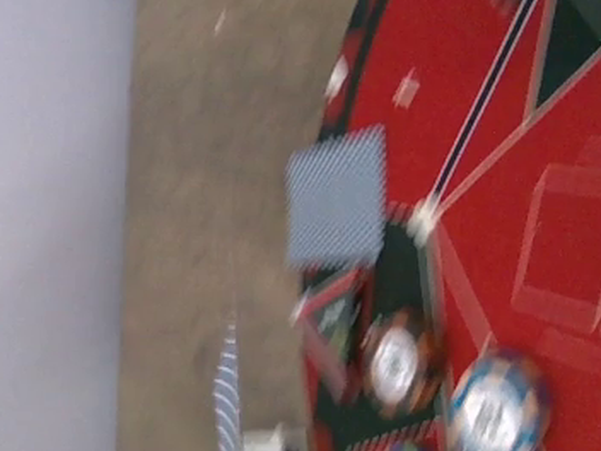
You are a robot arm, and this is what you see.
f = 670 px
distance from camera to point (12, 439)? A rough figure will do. about 69 centimeters
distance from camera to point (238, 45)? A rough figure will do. about 48 centimeters
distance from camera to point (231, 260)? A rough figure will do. about 47 centimeters
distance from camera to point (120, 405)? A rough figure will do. about 68 centimeters
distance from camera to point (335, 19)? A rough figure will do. about 38 centimeters
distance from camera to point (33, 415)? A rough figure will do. about 70 centimeters
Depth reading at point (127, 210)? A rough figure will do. about 68 centimeters
